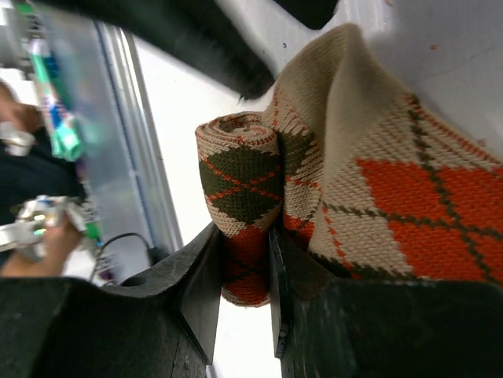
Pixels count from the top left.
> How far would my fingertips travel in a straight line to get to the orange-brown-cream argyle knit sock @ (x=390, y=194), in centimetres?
roughly 7.9 cm
